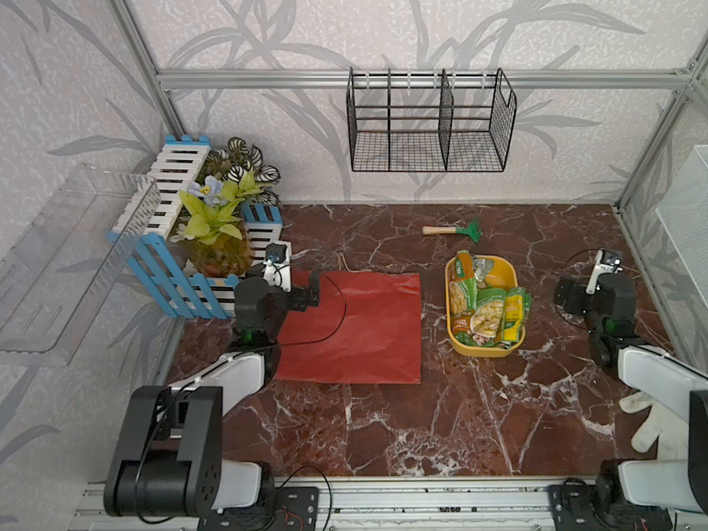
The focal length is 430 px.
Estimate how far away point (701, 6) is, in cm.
86.9
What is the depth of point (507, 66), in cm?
97.0
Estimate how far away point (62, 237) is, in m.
0.732
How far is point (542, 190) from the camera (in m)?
1.256
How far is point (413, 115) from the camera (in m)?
1.069
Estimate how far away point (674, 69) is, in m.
0.961
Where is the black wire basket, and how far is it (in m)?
(398, 120), 1.063 m
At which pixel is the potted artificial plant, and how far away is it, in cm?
(218, 229), 85.0 cm
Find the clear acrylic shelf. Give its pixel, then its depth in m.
(32, 309), 0.652 m
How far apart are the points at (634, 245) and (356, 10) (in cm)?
93.6
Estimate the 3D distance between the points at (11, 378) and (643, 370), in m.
0.917
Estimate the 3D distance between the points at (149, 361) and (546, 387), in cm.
87.5
